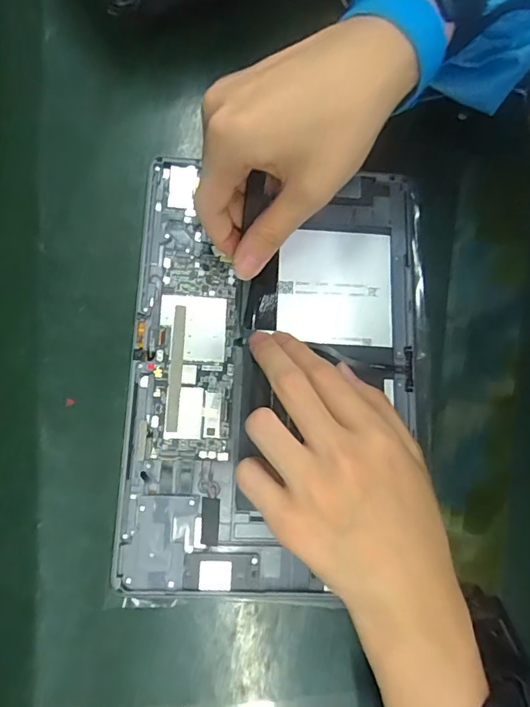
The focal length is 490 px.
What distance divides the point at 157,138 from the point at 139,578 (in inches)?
11.25

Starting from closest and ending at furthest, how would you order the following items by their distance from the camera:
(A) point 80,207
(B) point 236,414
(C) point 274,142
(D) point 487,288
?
(C) point 274,142 < (B) point 236,414 < (A) point 80,207 < (D) point 487,288

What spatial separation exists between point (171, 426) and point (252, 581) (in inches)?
3.70

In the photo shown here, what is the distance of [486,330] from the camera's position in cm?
44.3

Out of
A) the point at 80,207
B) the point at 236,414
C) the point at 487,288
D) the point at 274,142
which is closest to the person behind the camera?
the point at 274,142

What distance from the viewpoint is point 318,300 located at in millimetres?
298

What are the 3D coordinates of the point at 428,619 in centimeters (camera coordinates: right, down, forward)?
(7.7, 12.5, 23.0)

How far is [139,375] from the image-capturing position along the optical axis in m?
0.28

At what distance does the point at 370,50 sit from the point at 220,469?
0.22 m

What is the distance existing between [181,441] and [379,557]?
0.393 ft

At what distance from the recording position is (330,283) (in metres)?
0.30

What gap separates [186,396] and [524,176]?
31.2 cm

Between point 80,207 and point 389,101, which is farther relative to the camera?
point 80,207

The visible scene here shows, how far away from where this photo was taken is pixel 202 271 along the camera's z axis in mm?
296

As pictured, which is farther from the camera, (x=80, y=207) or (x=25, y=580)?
(x=80, y=207)

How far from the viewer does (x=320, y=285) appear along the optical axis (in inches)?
11.77

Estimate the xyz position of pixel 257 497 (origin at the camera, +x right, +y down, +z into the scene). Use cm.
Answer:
(-0.3, 7.0, 23.8)

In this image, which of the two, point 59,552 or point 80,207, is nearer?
point 59,552

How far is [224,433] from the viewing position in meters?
0.28

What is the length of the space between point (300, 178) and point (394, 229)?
10.0 centimetres

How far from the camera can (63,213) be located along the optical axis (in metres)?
0.33

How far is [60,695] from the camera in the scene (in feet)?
0.88

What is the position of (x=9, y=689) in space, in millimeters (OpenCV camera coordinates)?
(-140, 184, 267)
